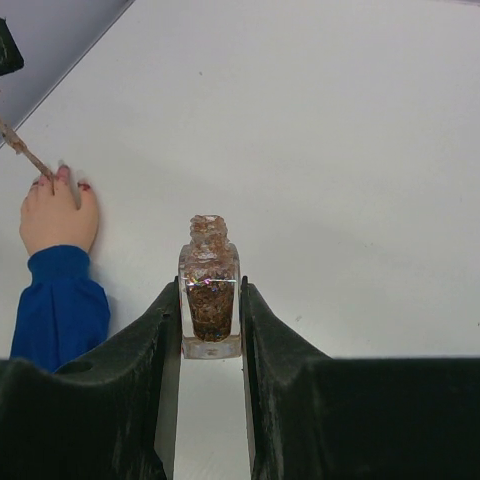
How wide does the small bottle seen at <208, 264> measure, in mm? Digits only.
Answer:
18
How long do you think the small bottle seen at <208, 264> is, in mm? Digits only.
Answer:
46
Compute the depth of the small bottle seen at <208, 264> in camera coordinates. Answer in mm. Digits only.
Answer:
120
